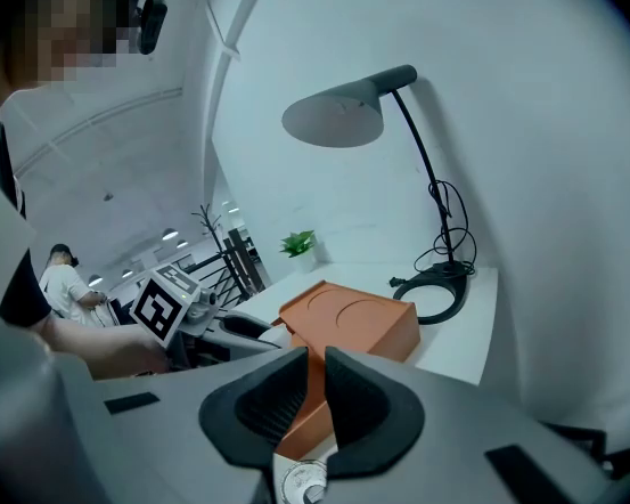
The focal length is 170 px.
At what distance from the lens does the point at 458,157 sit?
278 mm

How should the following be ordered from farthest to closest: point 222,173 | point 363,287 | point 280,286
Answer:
1. point 222,173
2. point 280,286
3. point 363,287

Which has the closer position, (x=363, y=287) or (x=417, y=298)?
(x=417, y=298)

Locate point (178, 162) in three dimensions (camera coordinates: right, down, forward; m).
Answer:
(-3.095, -2.076, 3.093)

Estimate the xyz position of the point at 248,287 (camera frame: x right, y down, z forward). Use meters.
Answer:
(-1.212, 0.649, 2.987)

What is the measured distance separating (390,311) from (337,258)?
1.697 ft

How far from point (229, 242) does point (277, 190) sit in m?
2.373

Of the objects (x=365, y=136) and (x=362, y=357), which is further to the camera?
(x=365, y=136)

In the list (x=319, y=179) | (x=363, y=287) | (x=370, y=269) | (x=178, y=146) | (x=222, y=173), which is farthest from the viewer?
(x=178, y=146)

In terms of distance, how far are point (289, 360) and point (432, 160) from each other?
1.510 feet

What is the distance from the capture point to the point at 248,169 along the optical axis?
107.3 centimetres

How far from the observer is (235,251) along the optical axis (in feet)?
8.886

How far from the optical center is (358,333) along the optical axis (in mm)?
223

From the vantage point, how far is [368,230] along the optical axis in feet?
1.838

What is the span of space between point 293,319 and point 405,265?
14.66 inches

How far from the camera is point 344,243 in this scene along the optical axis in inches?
26.63

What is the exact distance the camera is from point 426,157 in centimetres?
28.6

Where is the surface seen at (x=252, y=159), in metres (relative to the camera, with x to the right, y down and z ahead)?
(-0.389, -0.582, 0.975)

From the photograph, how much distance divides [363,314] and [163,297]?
0.896 feet

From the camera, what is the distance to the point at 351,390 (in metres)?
0.074

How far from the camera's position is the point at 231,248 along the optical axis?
104.88 inches

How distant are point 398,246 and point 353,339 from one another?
1.210 feet

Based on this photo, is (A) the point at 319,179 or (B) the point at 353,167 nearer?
(B) the point at 353,167
